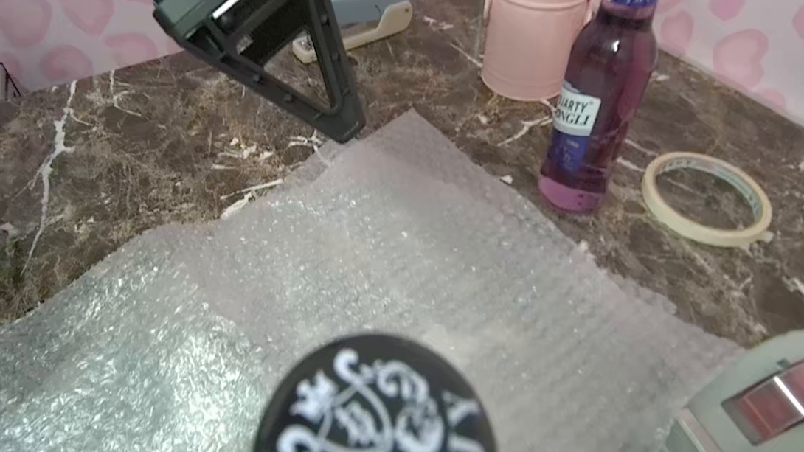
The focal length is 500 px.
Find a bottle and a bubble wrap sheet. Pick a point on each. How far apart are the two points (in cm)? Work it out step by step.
Bottle: pixel (614, 49), depth: about 32.0 cm
Bubble wrap sheet: pixel (116, 393), depth: about 31.6 cm
Gap in the image plane: about 38.0 cm
Depth gap = 32.0 - 31.6 = 0.4 cm
Total distance = sqrt(gap in the image plane^2 + depth gap^2) = sqrt(38.0^2 + 0.4^2) = 38.0 cm
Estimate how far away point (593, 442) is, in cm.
28.6
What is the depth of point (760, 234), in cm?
37.6
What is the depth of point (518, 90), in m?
0.514
